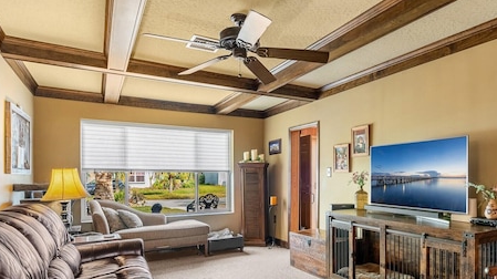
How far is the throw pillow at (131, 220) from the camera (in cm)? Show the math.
Opposite edges: (117, 211), (143, 225)
True span ~ 44.9 cm
Apparent span = sqrt((143 - 117)**2 + (225 - 211)**2) = 30 px
Focal length ~ 340 px
Depth = focal length * true span / apparent span = 340 * 44.9 / 30 = 508.9 cm
